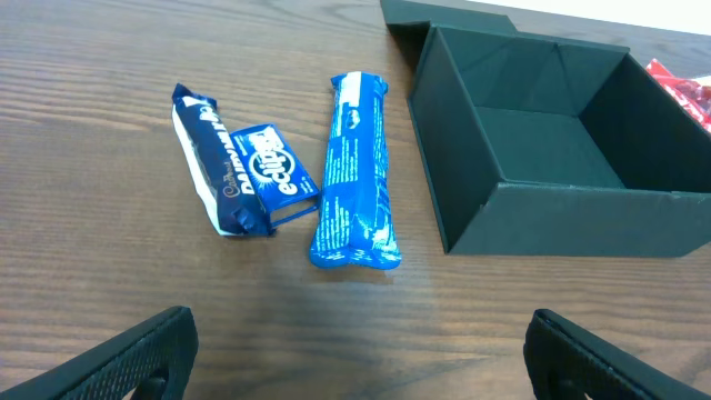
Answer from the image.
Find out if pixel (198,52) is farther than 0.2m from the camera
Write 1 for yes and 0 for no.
1
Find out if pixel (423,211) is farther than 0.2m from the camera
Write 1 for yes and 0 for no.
1
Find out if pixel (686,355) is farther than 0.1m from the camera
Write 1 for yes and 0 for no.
1
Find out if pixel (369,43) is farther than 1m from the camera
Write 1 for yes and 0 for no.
0
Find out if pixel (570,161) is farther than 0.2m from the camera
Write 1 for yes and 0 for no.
1
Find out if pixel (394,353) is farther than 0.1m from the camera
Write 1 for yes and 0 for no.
1
